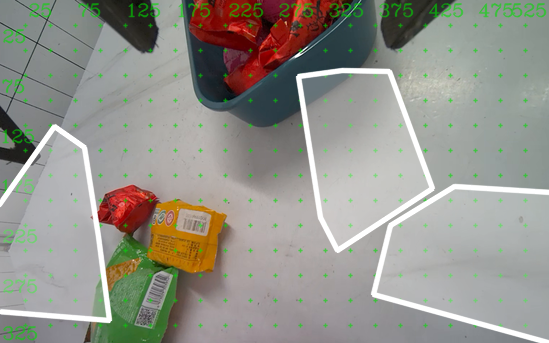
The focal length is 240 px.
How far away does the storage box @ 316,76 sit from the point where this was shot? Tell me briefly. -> The estimated depth of the storage box @ 316,76 from the camera is 7.3 in.
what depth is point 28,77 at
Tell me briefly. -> In this image, the depth of point 28,77 is roughly 23.9 in.
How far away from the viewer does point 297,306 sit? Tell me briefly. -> Along the camera's viewing axis, point 297,306 is 7.1 in out.
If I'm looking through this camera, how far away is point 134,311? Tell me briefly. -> The range from the camera to point 134,311 is 8.8 in.
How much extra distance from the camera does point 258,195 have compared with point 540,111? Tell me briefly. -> The difference in camera distance, point 258,195 minus point 540,111, is 3.8 in.
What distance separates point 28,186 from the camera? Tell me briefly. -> From the viewpoint of this photo, point 28,186 is 24.9 in away.
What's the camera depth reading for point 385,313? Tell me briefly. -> From the viewpoint of this photo, point 385,313 is 5.8 in away.
